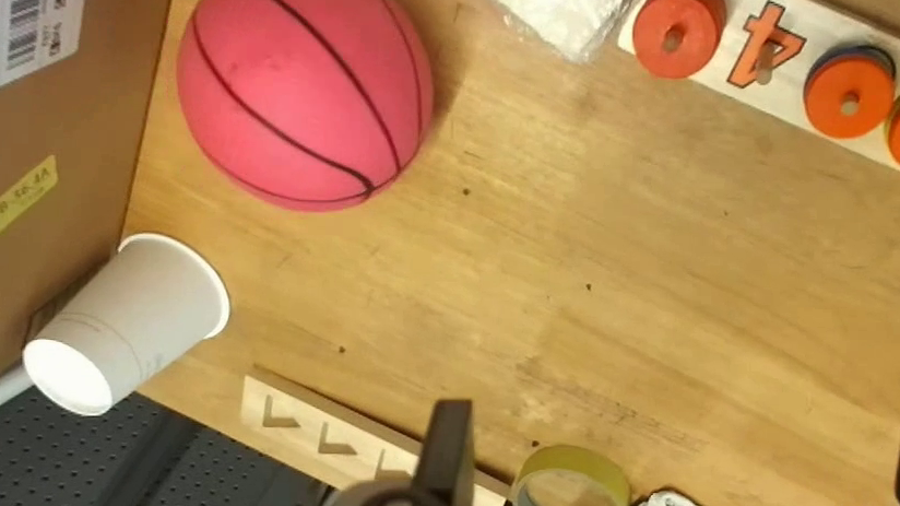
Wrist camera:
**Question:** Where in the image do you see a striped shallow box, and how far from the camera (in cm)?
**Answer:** I can't answer that: there isn't a striped shallow box in the photo.

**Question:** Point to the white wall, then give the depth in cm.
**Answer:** I can't answer that: there isn't a white wall in the photo.

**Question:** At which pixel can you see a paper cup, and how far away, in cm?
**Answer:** (126, 325), 51.0 cm

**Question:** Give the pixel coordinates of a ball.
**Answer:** (305, 84)

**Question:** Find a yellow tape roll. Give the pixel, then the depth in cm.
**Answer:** (570, 456), 57.0 cm

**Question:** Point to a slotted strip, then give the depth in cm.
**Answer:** (307, 428), 62.7 cm

